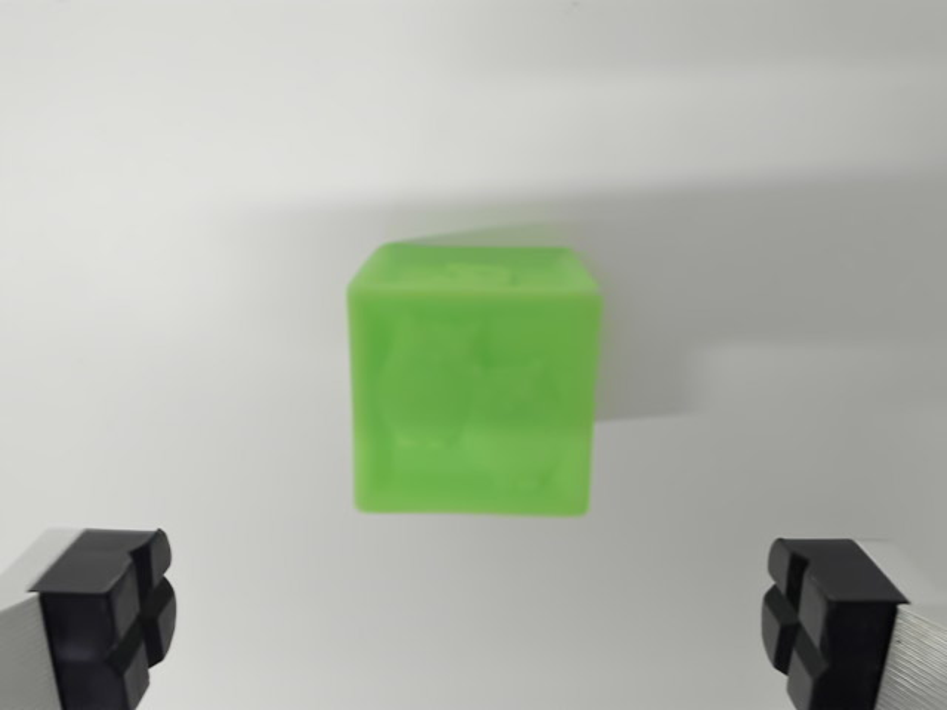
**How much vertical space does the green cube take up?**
~2.1 inches

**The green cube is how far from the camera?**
~6.4 inches

